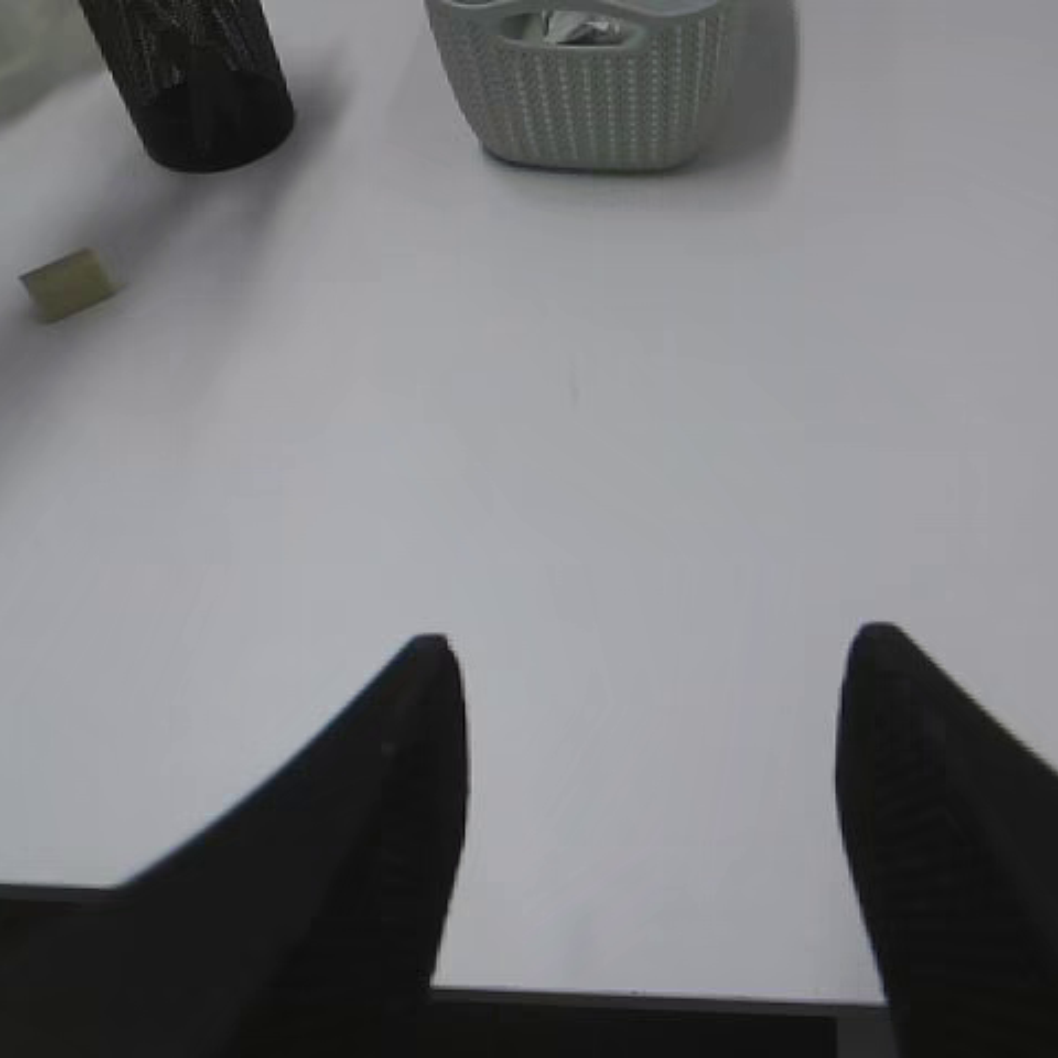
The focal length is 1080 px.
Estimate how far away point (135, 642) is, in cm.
37.2
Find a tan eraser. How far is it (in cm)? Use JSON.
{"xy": [69, 285], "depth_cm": 47.0}
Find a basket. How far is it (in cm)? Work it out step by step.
Pixel: (635, 104)
Endpoints: (452, 85), (730, 85)
Span in the image = 730 - 452 = 278 px
Real span ~ 12.9 cm
Distance = focal length * real span / span in the image = 1080 * 12.9 / 278 = 50.1 cm
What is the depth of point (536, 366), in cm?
45.0
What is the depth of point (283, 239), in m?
0.506
